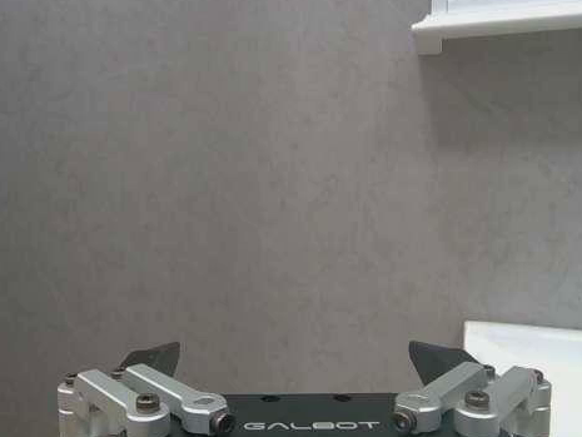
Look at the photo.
Input: At what distance from the camera does the point at (287, 75) appear? Measure in centimeters. Round it.
Output: 5 centimeters, roughly.
Input: From this vantage point, how far off is the point at (10, 251)? Measure in centimeters. Round it.
Output: About 6 centimeters.
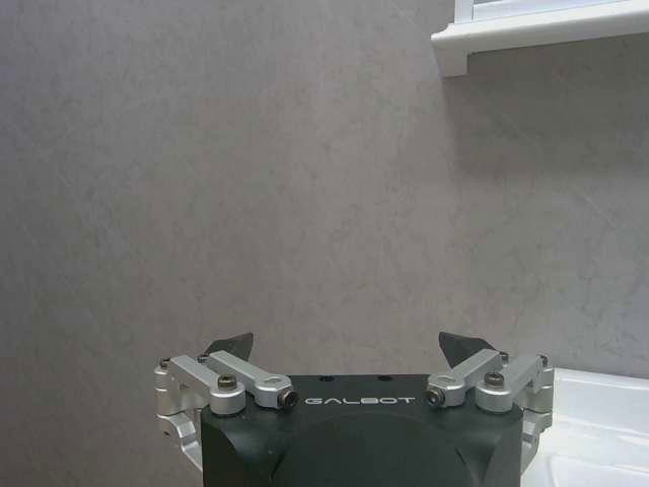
Input: At what distance from the camera does the point at (42, 322) appear? Measure in centimeters. Round it.
Output: 82 centimeters, roughly.
Input: From this vantage point, how far off is the point at (298, 185)? Measure in centimeters. Round it.
Output: About 60 centimeters.
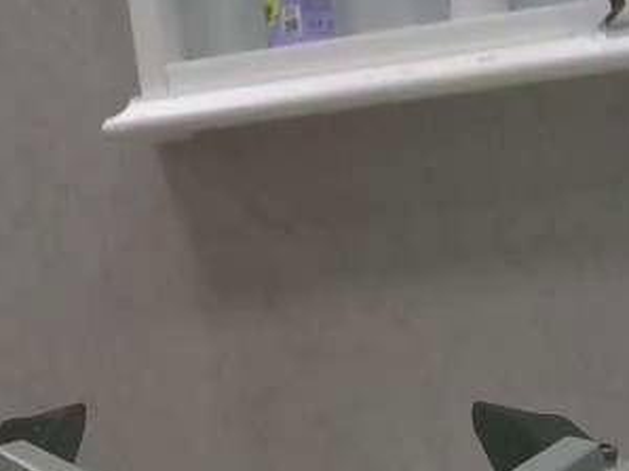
Input: At what distance from the camera does the point at (492, 79) appear? Measure in centimeters. Round it.
Output: 48 centimeters, roughly.
Input: From this vantage point, how far off is the point at (608, 349)? Measure in centimeters. Round it.
Output: About 59 centimeters.
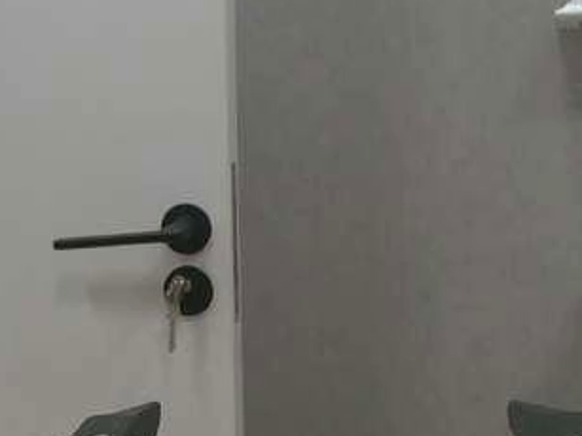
Input: At what distance from the camera does the point at (495, 25) appear? Measure in centimeters. Round it.
Output: 114 centimeters, roughly.
Input: From this vantage point, how far off is the point at (270, 224)? Measure in centimeters. Round it.
Output: About 131 centimeters.
